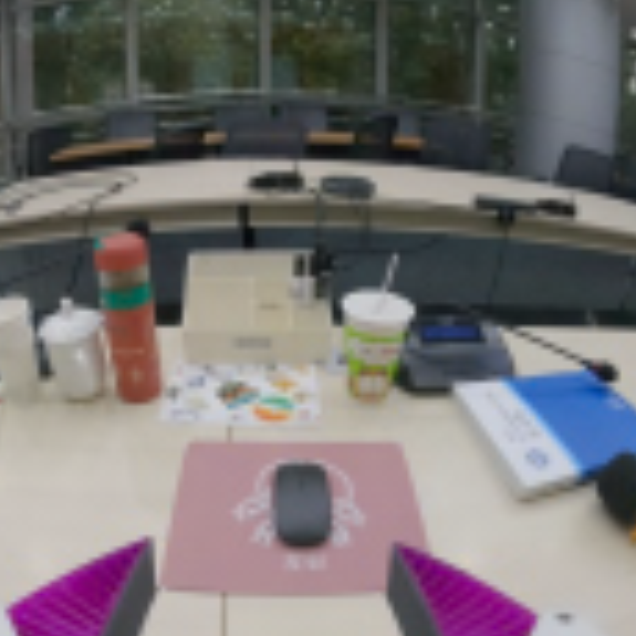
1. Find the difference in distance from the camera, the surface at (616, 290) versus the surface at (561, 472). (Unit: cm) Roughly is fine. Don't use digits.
two hundred twelve centimetres
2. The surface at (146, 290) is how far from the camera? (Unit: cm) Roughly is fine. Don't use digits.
fifty-seven centimetres
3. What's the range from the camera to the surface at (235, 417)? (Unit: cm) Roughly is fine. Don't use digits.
sixty-one centimetres
